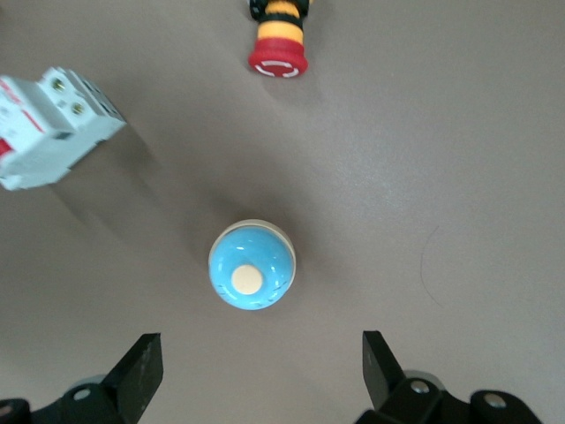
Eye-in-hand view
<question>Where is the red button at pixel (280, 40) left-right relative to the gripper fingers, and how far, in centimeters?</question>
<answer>0.9 right</answer>
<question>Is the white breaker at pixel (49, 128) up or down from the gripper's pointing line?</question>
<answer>up</answer>
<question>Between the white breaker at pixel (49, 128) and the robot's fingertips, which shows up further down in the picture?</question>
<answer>the robot's fingertips</answer>
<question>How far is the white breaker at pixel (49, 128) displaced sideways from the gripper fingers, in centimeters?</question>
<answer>11.8 left</answer>
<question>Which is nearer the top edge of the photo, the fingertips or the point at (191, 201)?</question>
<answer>the point at (191, 201)</answer>
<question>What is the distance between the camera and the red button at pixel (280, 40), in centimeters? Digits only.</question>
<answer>20.3</answer>
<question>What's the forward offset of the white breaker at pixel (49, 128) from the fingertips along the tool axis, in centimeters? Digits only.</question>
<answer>3.6</answer>
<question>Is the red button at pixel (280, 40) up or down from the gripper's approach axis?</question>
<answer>up</answer>
